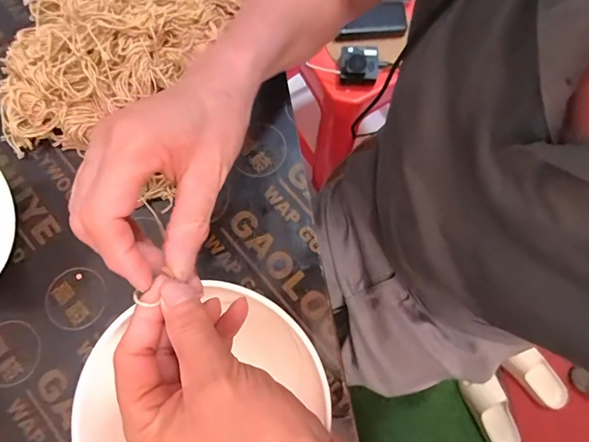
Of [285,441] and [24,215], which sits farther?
[24,215]

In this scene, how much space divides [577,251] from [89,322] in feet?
1.438

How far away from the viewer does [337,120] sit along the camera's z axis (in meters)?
0.882

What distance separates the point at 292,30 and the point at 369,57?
49.8 cm

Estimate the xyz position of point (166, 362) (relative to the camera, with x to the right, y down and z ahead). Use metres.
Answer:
(-0.080, 0.088, 0.236)

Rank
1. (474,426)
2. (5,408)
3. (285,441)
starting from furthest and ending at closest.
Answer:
(474,426) > (5,408) > (285,441)

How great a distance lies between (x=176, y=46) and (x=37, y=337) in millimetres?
330

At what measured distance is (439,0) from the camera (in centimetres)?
31.7

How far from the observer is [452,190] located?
0.377 meters

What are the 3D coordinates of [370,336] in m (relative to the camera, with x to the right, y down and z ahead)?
(0.122, 0.187, 0.610)

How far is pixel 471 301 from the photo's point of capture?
396mm

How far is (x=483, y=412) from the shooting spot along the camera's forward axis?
1.041 m

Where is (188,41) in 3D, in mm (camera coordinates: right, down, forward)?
(-110, -185, 389)

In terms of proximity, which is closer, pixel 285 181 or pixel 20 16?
pixel 285 181

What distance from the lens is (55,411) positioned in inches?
14.57

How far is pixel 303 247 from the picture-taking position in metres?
0.400

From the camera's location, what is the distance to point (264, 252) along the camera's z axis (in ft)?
1.310

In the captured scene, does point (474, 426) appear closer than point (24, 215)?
No

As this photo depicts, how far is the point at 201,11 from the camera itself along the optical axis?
15.34 inches

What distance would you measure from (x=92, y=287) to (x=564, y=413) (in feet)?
4.451

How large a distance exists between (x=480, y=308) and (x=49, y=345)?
44.1cm

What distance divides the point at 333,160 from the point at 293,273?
2.056ft

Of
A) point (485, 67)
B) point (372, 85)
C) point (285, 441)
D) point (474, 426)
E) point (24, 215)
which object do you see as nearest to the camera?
point (285, 441)
